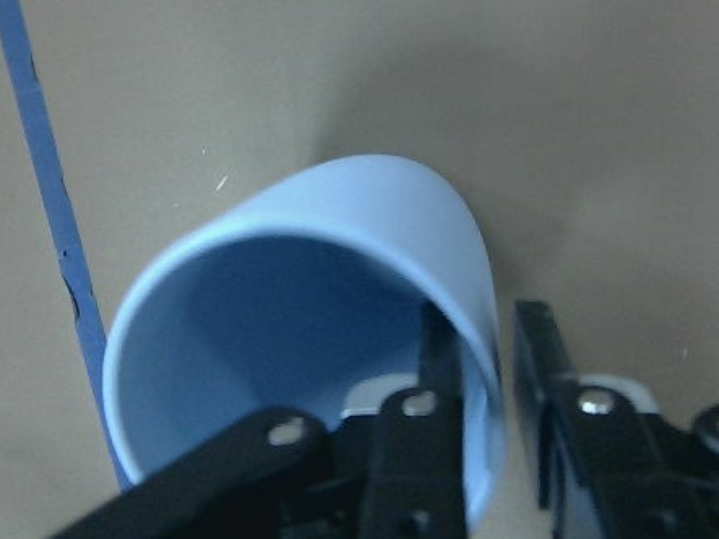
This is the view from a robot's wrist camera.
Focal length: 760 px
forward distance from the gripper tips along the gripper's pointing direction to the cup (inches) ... 2.4
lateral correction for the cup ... left
